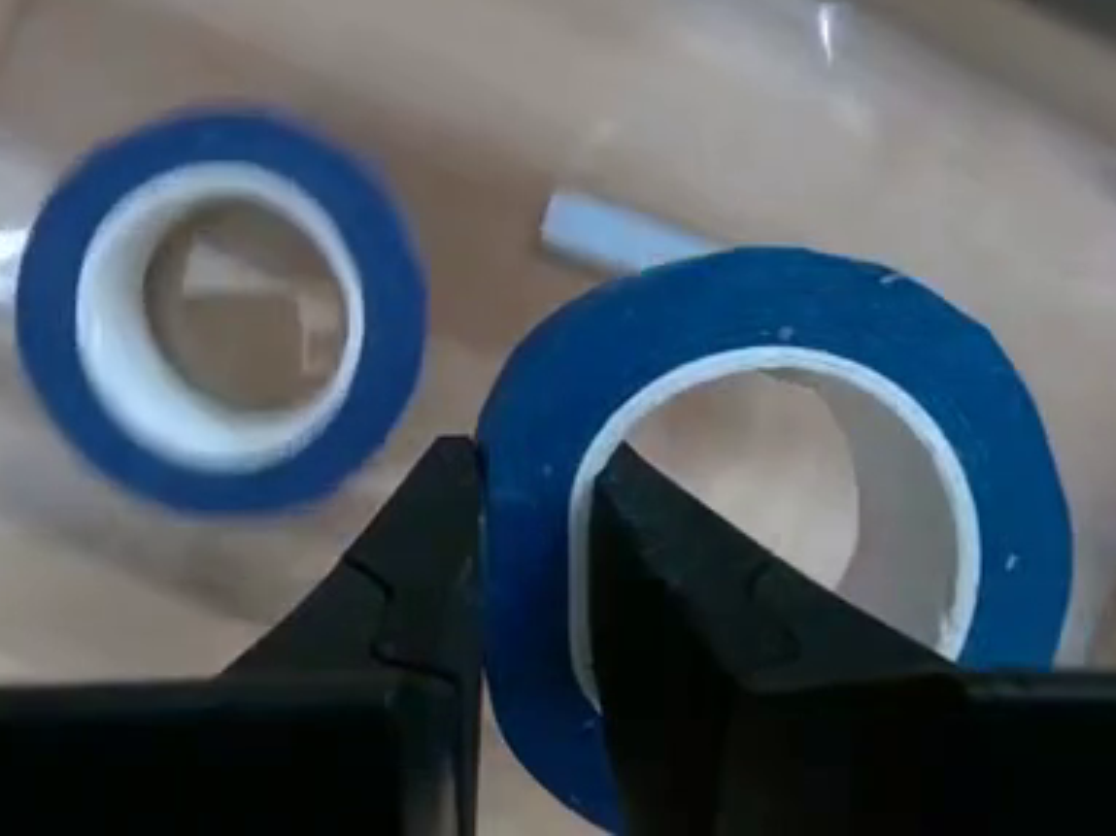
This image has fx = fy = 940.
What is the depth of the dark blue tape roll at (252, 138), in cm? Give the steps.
Real size ≈ 6.2 cm
Opposite edges: (16, 313), (423, 313)
Size in pixels = 423 - 16 = 407 px
Distance from the camera = focal length × real size / size in pixels = 940 × 6.2 / 407 = 14.3 cm
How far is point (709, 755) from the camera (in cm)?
6.5
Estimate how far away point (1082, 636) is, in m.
0.181
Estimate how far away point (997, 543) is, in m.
0.102
